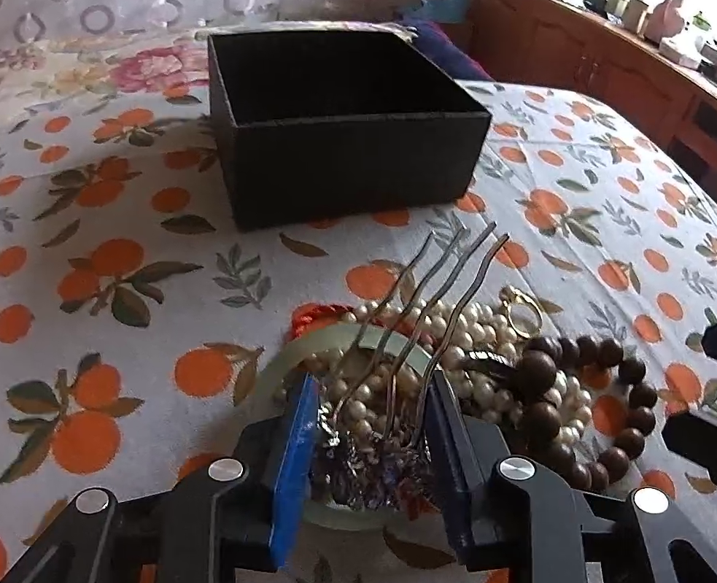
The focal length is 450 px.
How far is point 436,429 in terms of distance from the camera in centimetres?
9.8

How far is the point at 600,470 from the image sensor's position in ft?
0.445

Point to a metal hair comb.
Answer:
(438, 287)

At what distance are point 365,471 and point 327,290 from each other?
8.6cm

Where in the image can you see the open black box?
(343, 120)

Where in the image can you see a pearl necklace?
[475, 331]

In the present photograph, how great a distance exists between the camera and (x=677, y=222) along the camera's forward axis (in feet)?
0.916

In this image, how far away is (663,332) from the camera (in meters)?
0.201

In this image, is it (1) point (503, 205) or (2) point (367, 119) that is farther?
(1) point (503, 205)

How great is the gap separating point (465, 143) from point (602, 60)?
4.613 feet

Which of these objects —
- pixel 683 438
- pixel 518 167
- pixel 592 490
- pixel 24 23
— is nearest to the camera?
pixel 683 438

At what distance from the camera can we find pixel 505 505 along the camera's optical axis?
72mm

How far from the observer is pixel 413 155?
20.3 centimetres

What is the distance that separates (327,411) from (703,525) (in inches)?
6.68

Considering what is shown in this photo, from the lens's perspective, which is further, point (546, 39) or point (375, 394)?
point (546, 39)

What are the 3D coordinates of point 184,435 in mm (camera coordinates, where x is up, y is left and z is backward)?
(-49, 59, -139)

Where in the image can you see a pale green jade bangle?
(287, 362)

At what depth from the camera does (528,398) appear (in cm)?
14.1

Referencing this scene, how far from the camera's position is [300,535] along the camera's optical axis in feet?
0.406

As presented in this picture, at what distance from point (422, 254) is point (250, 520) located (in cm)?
15.7

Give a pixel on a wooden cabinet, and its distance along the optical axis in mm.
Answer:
[628,67], 1098 mm

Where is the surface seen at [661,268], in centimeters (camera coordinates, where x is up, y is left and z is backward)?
(1.3, -19.2, -23.7)
